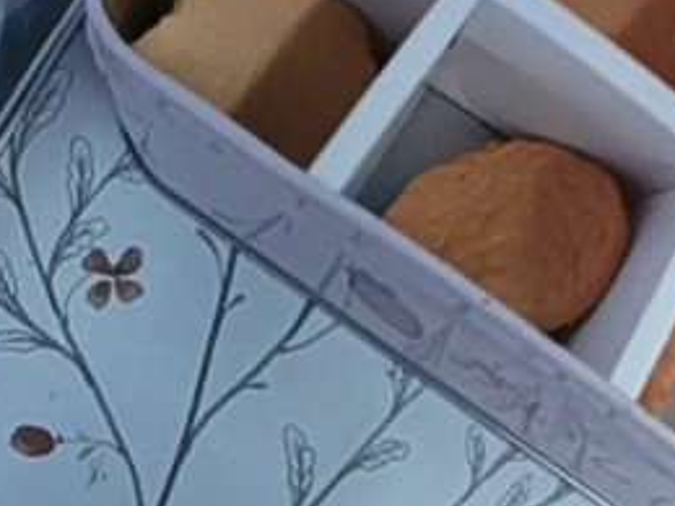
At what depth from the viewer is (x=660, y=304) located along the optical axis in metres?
0.115

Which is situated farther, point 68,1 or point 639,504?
point 68,1

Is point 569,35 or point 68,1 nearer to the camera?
point 569,35

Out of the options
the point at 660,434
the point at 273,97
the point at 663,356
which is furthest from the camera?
the point at 273,97

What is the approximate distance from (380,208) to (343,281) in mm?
29

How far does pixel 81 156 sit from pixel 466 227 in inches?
2.80

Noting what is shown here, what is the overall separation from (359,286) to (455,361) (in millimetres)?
20

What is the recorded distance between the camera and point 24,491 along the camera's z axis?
147 millimetres

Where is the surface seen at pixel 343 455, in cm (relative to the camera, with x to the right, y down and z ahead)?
(0.1, 3.6, 15.5)

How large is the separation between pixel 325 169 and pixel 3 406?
0.258ft

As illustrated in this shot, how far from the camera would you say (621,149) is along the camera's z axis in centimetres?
13.5

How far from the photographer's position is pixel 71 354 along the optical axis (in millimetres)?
152

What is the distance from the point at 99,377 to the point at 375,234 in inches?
2.78

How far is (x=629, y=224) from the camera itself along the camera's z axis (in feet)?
0.470

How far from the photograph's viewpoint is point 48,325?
0.502 ft

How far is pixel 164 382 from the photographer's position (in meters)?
0.154

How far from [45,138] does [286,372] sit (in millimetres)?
63

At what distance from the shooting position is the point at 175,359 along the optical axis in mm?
155

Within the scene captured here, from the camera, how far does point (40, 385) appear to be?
151 mm

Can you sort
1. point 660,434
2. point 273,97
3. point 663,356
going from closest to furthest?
point 660,434 → point 663,356 → point 273,97

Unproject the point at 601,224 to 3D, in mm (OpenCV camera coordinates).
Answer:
(42, -5, 137)

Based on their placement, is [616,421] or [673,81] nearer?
[616,421]

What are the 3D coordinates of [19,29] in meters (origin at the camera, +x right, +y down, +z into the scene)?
(-0.061, -0.044, 0.161)
